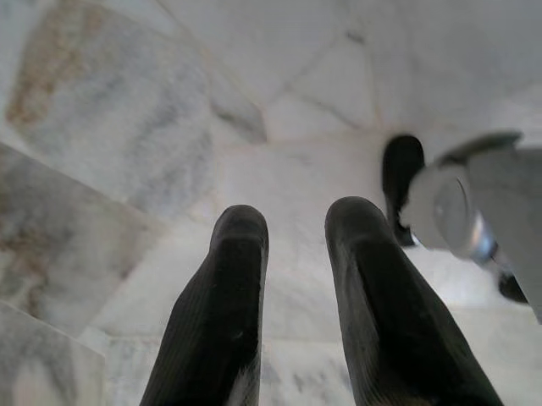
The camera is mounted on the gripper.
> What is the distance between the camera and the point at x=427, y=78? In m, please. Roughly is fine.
0.59m
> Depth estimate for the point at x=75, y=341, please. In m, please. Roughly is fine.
0.76m
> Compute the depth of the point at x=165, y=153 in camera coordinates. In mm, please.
659mm
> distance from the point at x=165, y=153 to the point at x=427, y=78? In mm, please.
495mm
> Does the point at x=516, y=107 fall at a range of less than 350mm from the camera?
no
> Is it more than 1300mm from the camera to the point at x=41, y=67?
no
